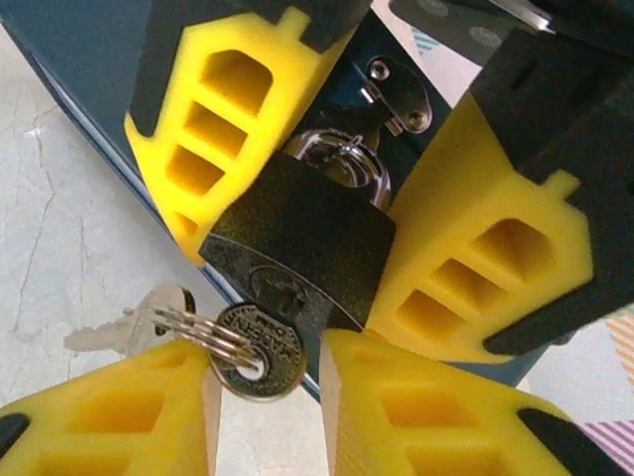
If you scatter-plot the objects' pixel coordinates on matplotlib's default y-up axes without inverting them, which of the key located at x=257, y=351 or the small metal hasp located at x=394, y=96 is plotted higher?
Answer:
the key
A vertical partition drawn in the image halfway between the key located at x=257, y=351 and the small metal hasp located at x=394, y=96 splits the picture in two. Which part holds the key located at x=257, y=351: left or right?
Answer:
left
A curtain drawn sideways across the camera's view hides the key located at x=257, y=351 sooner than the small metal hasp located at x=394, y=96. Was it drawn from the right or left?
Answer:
left
